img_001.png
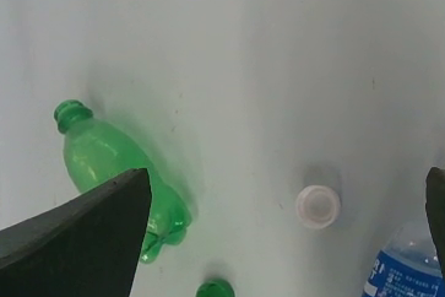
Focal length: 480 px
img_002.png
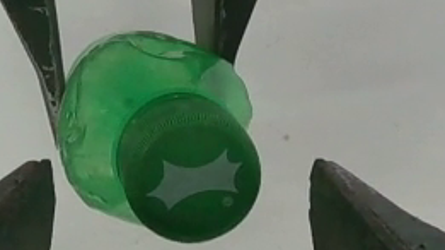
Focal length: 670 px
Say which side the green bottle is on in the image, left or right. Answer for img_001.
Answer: left
